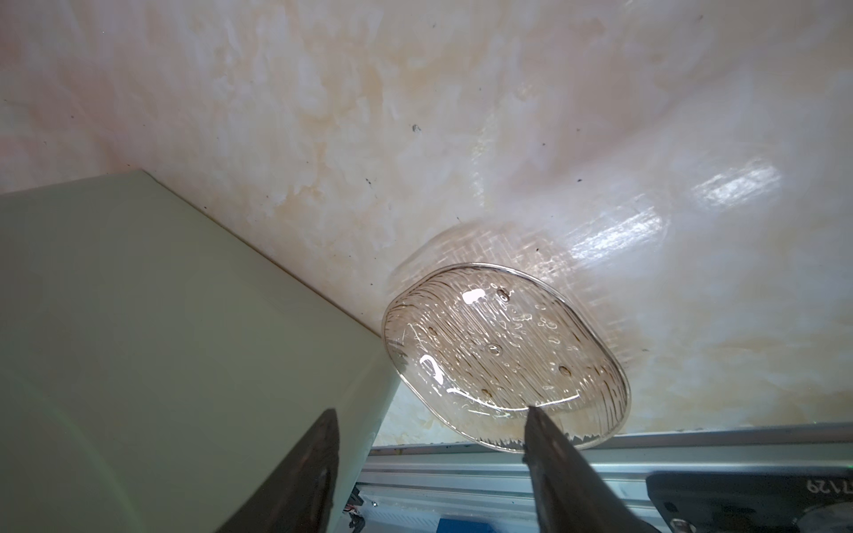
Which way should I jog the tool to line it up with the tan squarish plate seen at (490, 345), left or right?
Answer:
right
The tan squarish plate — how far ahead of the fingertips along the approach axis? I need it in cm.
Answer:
about 9.6 cm
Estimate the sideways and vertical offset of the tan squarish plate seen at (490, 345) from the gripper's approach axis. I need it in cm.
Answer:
right by 4.1 cm, down by 5.4 cm
